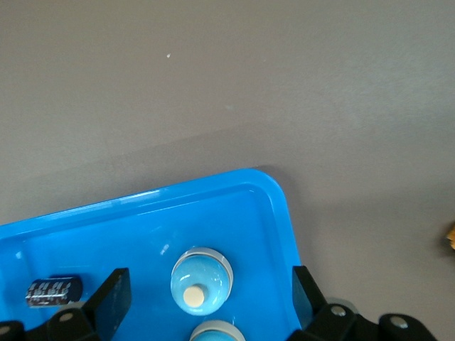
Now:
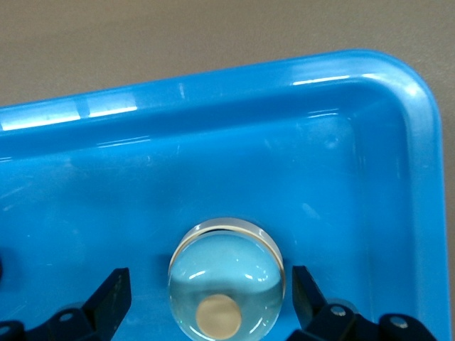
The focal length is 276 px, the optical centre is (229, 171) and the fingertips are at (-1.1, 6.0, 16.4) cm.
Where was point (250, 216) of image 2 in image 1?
[213, 245]
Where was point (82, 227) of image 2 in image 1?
[126, 255]
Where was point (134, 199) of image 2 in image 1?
[151, 240]
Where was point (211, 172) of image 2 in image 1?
[190, 224]
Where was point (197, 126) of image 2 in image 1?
[181, 203]
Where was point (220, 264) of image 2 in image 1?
[195, 271]
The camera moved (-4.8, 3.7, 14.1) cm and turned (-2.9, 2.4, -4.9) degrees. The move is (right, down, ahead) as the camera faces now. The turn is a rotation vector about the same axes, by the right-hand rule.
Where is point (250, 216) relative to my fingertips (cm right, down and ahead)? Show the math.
Same point in image 1: (213, 245)
Lens distortion: small
Corrected for the turn = (213, 245) rotated by (2.9, -2.4, 4.9) degrees = (196, 228)
Parallax in x = 196 - 250 = -54 px
Pixels from centre = 196 - 229 = -33 px
Depth = (focal length × move right - pixels from centre × move ahead) / parallax = (276 × (-4.8) - (-33) × 14.1) / (-54) = (-1324.8 - (-465.3)) / (-54) = -859.5 / (-54) = 15.9 cm
Right of the camera = (x - centre x) × depth / focal length = (250 - 229) × 15.9 / 276 = 1.2 cm
Down from the camera = (y - centre y) × depth / focal length = (216 - 171) × 15.9 / 276 = 2.6 cm
Offset = (right, down, depth) - fingertips = (1.2, 2.6, 15.9) - (-1.1, 6.0, 16.4) = (2.3, -3.4, -0.5) cm
Between the fingers? no
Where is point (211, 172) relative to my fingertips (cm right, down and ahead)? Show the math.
Same point in image 1: (190, 224)
Lens distortion: small
Corrected for the turn = (190, 224) rotated by (2.9, -2.4, 4.9) degrees = (175, 206)
Parallax in x = 175 - 211 = -36 px
Pixels from centre = 175 - 229 = -54 px
Depth = (focal length × move right - pixels from centre × move ahead) / parallax = (276 × (-4.8) - (-54) × 14.1) / (-36) = (-1324.8 - (-761.4)) / (-36) = -563.4 / (-36) = 15.6 cm
Right of the camera = (x - centre x) × depth / focal length = (211 - 229) × 15.6 / 276 = -1.0 cm
Down from the camera = (y - centre y) × depth / focal length = (172 - 171) × 15.6 / 276 = 0.1 cm
Offset = (right, down, depth) - fingertips = (-1.0, 0.1, 15.6) - (-1.1, 6.0, 16.4) = (0.1, -5.9, -0.8) cm
Between the fingers? no
